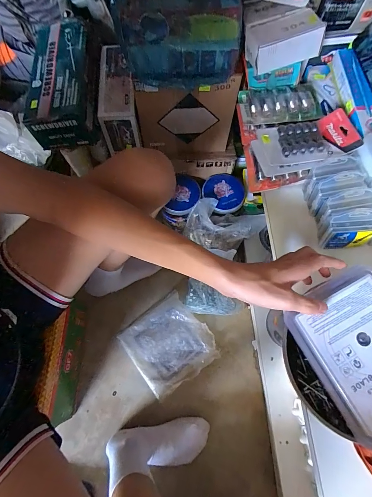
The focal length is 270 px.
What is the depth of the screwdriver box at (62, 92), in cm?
58.1
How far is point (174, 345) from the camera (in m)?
0.704
